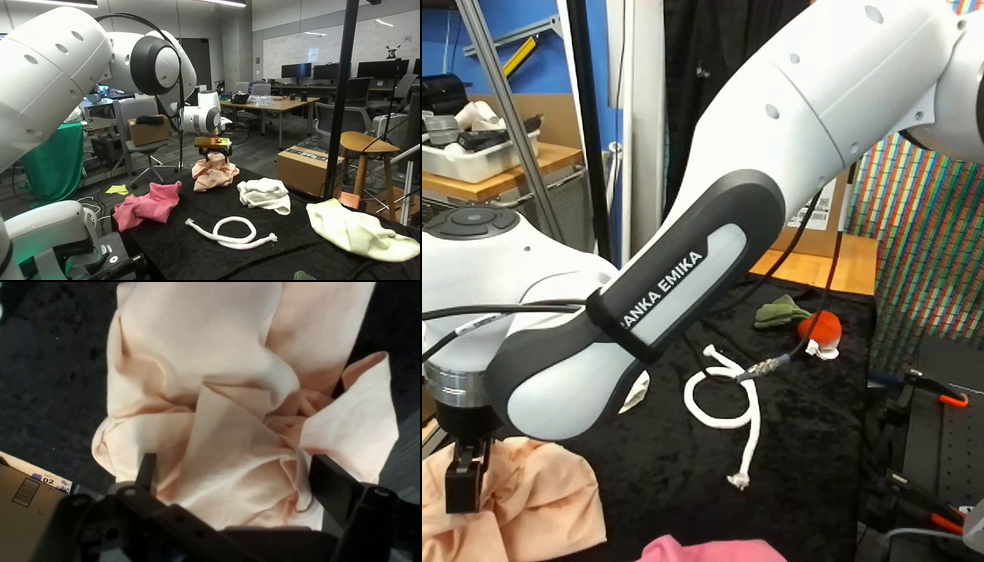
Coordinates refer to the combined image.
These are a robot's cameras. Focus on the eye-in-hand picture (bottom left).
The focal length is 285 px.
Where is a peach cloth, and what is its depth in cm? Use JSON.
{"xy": [225, 419], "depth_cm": 15.8}
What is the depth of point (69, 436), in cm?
24.3
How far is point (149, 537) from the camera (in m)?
0.094
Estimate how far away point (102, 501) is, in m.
0.115
